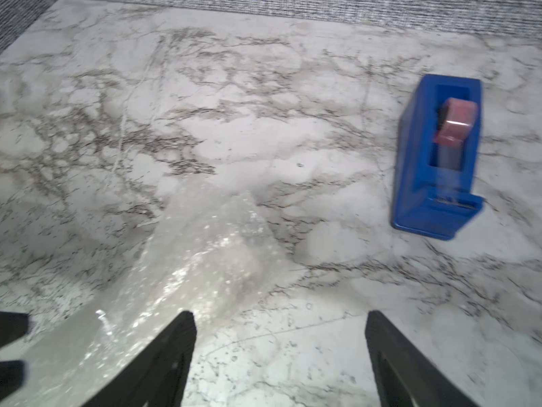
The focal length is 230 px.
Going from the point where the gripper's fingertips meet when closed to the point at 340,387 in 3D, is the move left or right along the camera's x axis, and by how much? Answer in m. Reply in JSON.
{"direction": "right", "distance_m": 0.058}

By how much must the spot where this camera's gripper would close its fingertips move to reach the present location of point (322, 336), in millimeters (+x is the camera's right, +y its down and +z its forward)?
(46, 71, 125)

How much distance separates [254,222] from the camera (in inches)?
10.89

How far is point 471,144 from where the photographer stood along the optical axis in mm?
209

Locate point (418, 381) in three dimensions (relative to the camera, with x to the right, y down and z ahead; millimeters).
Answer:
(41, 46, 62)

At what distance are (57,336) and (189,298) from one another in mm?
144

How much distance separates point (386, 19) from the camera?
15.22 inches

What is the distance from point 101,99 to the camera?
404 millimetres

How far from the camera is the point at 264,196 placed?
288mm

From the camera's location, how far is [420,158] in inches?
8.60

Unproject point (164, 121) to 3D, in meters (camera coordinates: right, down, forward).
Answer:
(-0.166, -0.120, 0.363)

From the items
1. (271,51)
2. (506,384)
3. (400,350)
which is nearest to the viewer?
(400,350)

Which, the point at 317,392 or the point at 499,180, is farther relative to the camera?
the point at 499,180

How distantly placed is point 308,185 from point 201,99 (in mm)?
227

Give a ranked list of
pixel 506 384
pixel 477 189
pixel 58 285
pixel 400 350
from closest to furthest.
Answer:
pixel 400 350 → pixel 506 384 → pixel 477 189 → pixel 58 285

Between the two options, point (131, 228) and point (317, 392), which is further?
point (131, 228)

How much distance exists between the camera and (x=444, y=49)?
34.6 cm

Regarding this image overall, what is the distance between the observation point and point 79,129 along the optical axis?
15.06 inches

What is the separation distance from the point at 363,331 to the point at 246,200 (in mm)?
184

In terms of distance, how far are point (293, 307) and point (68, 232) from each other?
299mm

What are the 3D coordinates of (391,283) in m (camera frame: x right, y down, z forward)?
(0.125, 0.076, 0.230)

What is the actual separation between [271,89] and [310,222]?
0.22m

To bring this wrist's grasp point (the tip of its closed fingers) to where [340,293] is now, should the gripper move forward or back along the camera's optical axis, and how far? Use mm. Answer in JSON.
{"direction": "forward", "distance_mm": 137}

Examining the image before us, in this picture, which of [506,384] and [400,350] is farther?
[506,384]

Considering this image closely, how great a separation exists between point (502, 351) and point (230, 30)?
575mm

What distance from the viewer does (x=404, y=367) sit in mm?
69

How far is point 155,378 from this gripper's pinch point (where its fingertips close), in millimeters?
47
